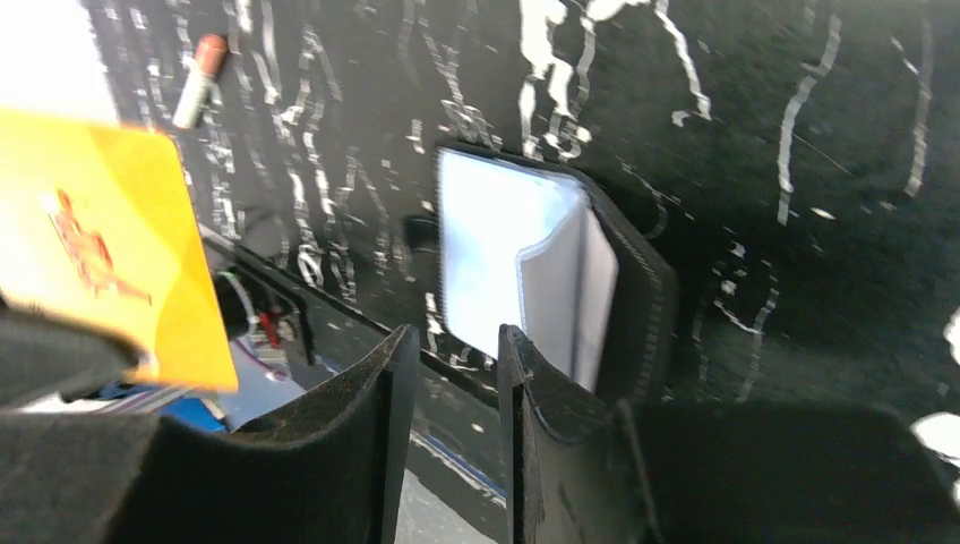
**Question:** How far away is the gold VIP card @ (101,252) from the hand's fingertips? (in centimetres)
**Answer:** 9.2 centimetres.

